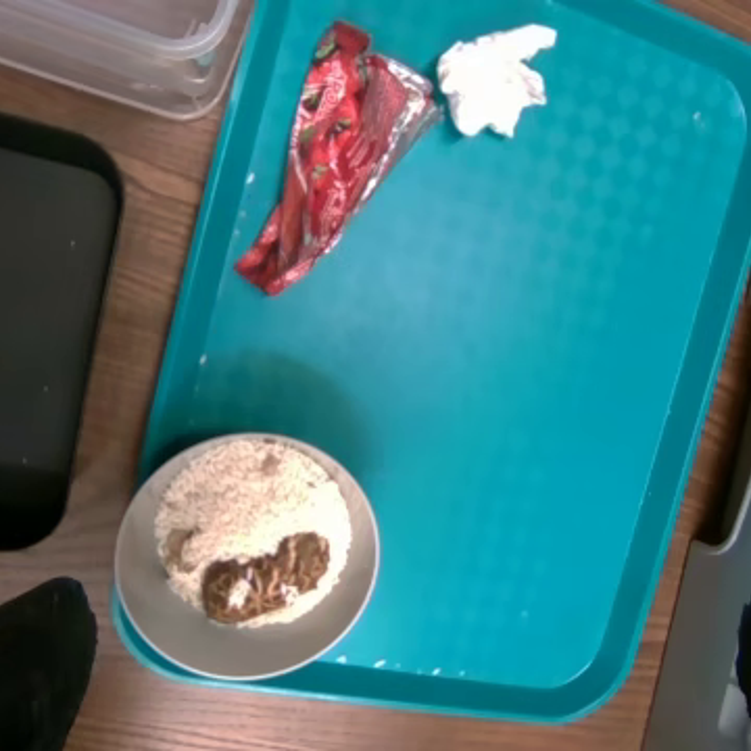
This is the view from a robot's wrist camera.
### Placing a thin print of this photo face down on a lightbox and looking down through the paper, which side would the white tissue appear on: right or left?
left

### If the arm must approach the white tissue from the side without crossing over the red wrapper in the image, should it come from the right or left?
right

